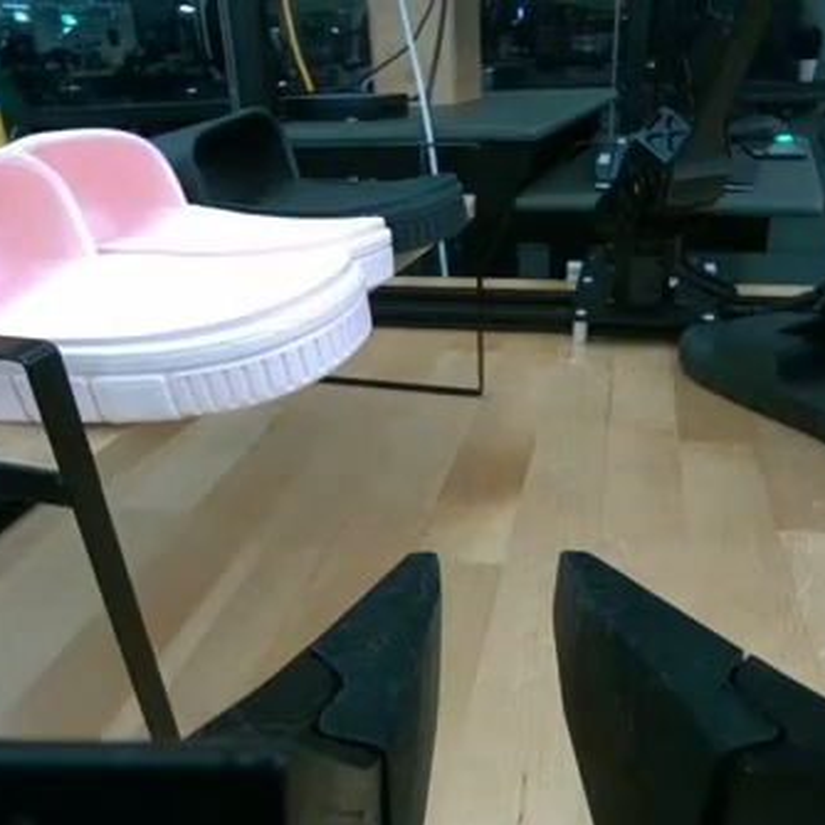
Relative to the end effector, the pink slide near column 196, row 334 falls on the left.
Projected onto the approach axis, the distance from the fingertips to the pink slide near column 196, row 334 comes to 11.8 cm.
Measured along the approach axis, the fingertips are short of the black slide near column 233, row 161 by 35.3 cm.
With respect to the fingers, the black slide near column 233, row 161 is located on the left.
